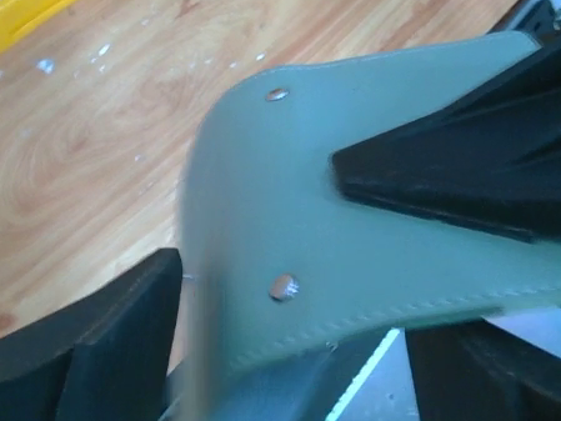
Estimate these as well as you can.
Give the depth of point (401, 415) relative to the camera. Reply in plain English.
It's 0.537m away.
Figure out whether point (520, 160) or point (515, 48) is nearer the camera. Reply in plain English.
Point (520, 160), by the look of it.
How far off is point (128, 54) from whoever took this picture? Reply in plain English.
Maybe 0.393m.
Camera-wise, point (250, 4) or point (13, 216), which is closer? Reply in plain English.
I'd say point (13, 216).
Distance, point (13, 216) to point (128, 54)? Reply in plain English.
Straight line: 0.139m.
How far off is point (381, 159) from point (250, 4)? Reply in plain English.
0.359m or so.
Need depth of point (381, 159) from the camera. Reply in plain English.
Looks like 0.121m.
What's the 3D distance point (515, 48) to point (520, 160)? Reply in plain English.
approx 0.047m
